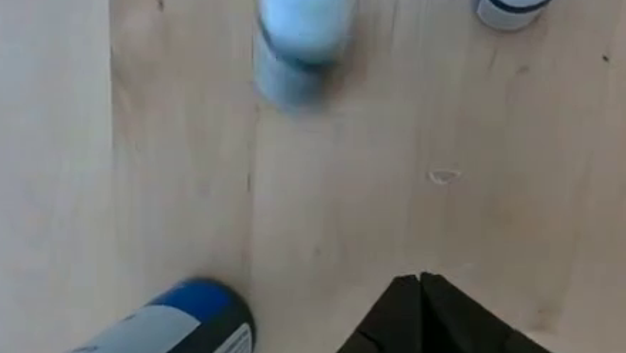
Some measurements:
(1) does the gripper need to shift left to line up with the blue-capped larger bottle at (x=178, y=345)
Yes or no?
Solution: yes
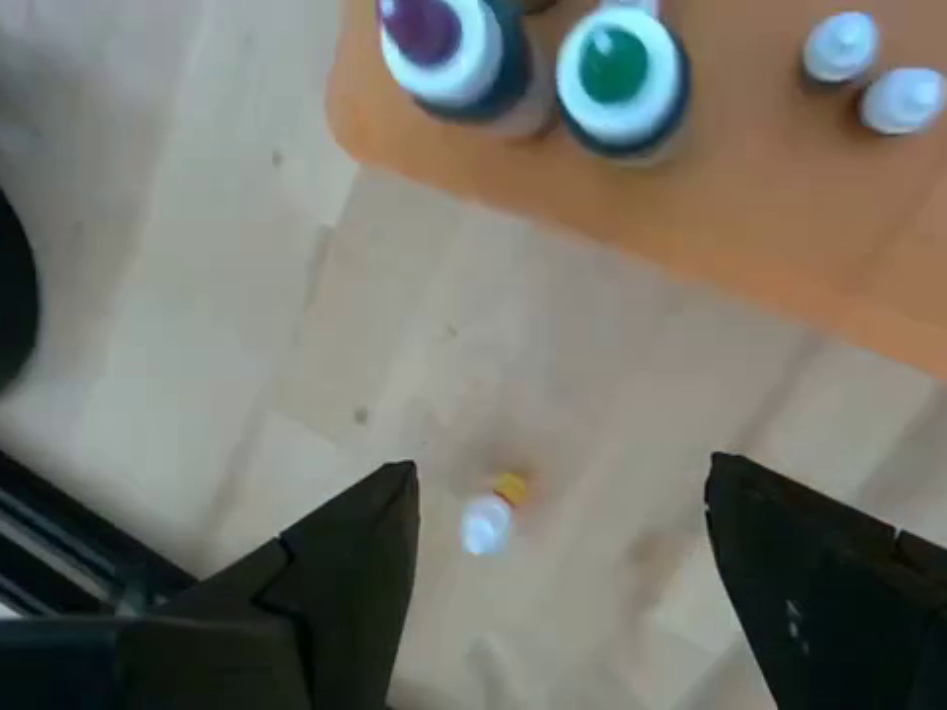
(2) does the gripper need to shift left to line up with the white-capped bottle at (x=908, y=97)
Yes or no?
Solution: no
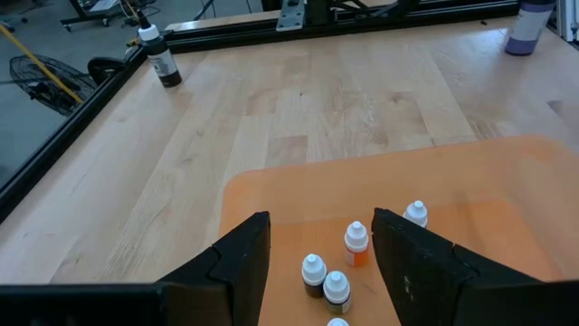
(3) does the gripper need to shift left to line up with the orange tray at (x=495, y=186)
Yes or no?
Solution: no
